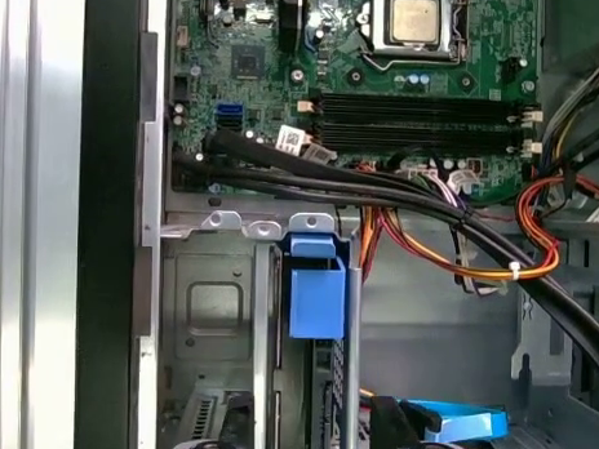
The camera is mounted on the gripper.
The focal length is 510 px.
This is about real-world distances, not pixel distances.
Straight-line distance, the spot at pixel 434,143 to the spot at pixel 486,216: 2.4 inches.
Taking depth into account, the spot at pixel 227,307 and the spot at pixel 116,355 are 6.8 inches apart.
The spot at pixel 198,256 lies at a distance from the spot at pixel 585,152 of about 11.0 inches.
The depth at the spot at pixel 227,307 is 13.6 inches.
